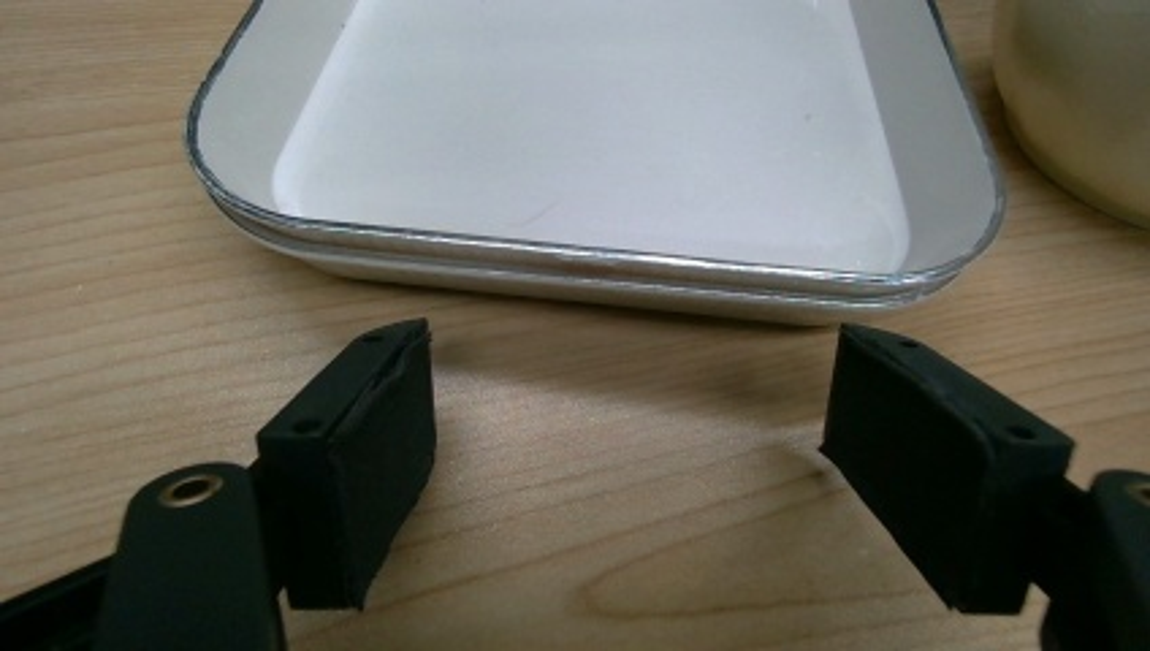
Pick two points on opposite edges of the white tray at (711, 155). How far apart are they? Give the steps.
True size ≈ 14.6 cm
Opposite edges: (193, 161), (991, 161)
Size in pixels = 991 − 193 = 798 px
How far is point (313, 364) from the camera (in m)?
0.111
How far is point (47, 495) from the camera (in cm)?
9.7
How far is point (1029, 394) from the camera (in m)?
0.117
